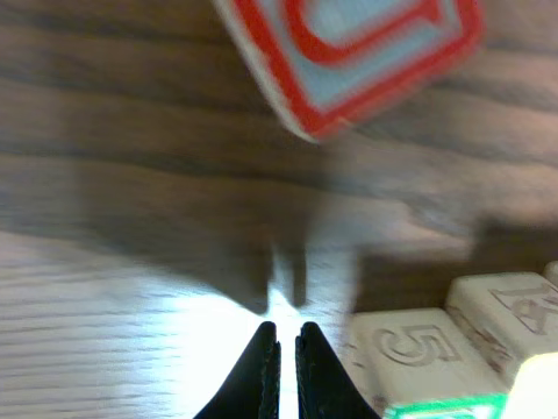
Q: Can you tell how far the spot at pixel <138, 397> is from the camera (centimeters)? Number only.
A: 10.8
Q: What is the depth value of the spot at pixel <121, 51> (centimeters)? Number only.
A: 7.2
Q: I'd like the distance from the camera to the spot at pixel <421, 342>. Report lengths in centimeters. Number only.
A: 9.4
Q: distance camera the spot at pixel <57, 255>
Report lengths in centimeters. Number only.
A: 8.7
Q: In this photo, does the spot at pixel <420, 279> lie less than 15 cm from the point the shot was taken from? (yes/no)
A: yes
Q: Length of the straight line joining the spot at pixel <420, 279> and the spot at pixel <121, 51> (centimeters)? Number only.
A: 9.1
